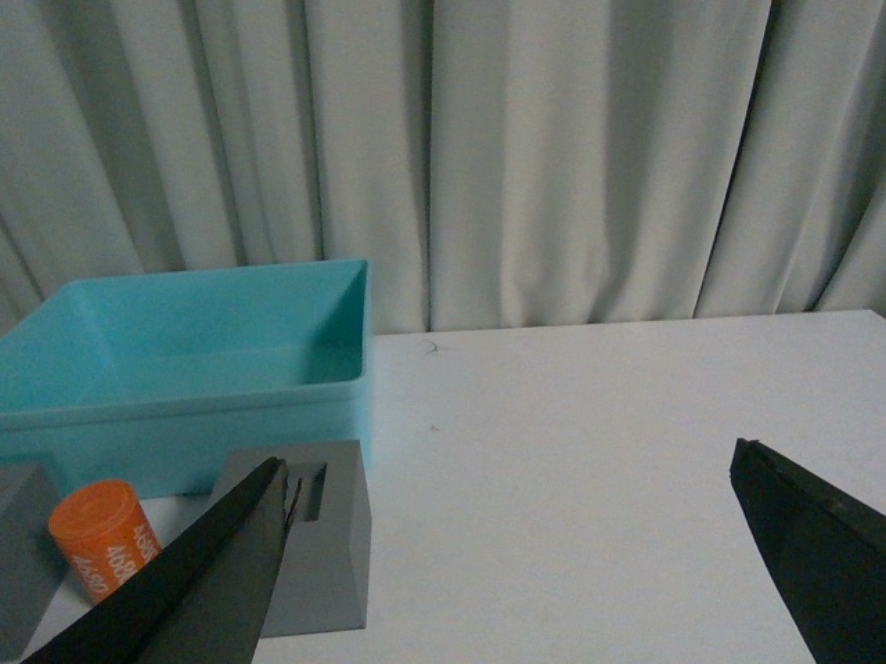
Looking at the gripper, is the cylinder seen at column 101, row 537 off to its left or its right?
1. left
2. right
1
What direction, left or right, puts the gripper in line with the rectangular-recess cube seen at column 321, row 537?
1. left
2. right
1
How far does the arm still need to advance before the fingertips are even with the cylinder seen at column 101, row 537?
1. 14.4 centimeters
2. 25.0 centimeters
1
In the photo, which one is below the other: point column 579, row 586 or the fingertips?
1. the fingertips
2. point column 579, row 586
2
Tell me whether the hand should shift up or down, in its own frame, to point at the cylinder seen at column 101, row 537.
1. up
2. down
2
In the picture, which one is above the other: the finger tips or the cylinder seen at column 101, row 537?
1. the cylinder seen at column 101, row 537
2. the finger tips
2
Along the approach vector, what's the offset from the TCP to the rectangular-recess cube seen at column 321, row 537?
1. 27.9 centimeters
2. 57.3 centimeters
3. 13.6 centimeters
3
